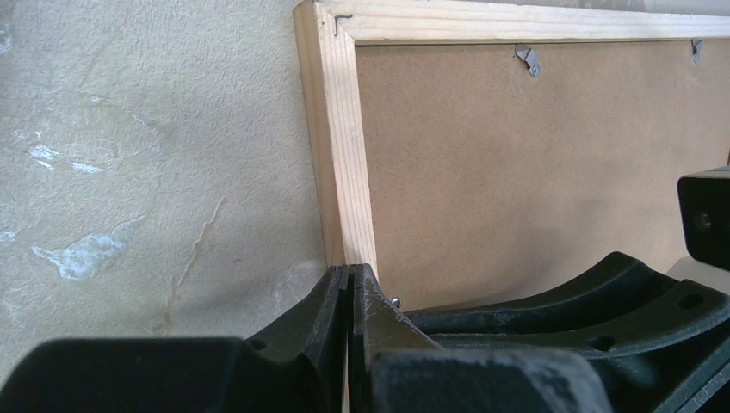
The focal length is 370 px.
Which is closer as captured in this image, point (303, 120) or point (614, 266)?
point (303, 120)

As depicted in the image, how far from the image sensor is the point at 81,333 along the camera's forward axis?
0.12 meters

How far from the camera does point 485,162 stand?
0.19 meters

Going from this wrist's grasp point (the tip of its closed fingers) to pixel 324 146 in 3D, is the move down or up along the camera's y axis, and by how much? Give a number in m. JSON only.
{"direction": "up", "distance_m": 0.049}

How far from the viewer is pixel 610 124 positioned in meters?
0.24

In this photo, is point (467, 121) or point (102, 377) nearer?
point (102, 377)

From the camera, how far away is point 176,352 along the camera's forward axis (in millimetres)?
32

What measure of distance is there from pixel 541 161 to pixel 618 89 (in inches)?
3.26

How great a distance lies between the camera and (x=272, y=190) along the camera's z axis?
0.15 meters

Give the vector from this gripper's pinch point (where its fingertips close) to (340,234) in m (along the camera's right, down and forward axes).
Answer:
(-0.004, -0.015, 0.001)

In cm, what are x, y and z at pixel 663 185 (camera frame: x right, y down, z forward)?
(23.1, -1.9, 28.8)

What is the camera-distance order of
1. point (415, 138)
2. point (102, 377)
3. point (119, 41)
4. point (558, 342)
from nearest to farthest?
point (102, 377) → point (119, 41) → point (558, 342) → point (415, 138)

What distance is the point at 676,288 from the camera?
13.5 centimetres

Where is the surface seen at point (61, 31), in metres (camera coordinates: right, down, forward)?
(-0.090, -0.052, 0.107)

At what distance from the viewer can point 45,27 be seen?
105 mm

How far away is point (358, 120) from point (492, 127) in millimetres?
83

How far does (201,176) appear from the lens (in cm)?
13.2

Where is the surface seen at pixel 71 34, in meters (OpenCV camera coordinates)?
(-0.088, -0.052, 0.108)

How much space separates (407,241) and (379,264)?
1.8 centimetres

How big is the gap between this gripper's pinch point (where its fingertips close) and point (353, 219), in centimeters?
2.1

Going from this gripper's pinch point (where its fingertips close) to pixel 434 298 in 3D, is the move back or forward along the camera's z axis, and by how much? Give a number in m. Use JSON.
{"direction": "forward", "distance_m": 0.044}

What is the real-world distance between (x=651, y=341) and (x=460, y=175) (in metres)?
0.10

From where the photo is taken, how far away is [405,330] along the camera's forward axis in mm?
81

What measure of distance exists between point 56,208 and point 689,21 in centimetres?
36.4

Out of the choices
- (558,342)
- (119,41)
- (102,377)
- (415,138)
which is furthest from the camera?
(415,138)

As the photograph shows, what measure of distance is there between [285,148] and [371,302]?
7.6cm
